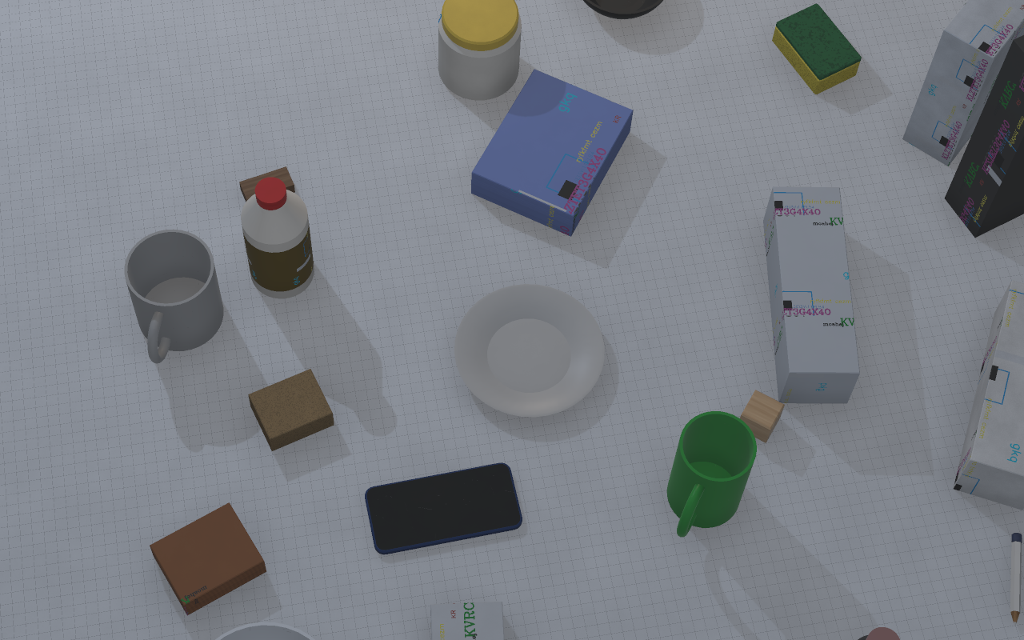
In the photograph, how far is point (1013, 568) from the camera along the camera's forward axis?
71.50 inches

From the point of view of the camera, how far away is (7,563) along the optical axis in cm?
179.3

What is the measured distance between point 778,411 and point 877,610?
21.4 cm

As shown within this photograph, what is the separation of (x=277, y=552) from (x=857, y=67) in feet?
2.743

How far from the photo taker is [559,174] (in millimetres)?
1976

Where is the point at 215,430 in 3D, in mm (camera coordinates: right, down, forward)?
(-294, 110, 1867)

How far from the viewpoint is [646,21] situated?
2129mm

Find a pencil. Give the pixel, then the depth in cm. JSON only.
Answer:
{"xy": [1016, 576], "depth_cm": 181.0}

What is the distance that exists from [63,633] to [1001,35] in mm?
1086

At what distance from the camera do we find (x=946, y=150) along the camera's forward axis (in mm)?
2027

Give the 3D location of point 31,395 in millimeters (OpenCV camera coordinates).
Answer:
(-479, 75, 1879)

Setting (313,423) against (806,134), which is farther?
(806,134)

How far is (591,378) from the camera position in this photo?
189.1 cm

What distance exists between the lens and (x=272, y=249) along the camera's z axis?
1.854 m

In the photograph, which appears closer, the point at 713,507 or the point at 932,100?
the point at 713,507

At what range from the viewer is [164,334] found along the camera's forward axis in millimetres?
1877

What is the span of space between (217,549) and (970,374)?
779 millimetres

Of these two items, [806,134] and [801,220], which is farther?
[806,134]
